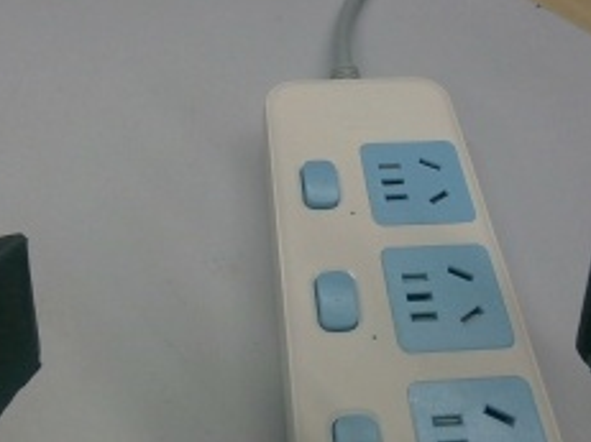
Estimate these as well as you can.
The blue switch at (336,297) sits 0.16 metres from the camera.
The actual distance between point (172,210) and the blue switch at (336,297) is close to 0.08 metres.
The distance from point (538,98) to point (190,65) is 0.16 metres.
The distance of point (438,139) from point (510,307) is about 0.06 metres.
Point (438,139) and point (510,307) differ in depth, and the closer of them is point (510,307).
Of point (569,374) and point (172,123), nearest the camera position is point (569,374).
Point (190,65) is at a depth of 0.25 metres.
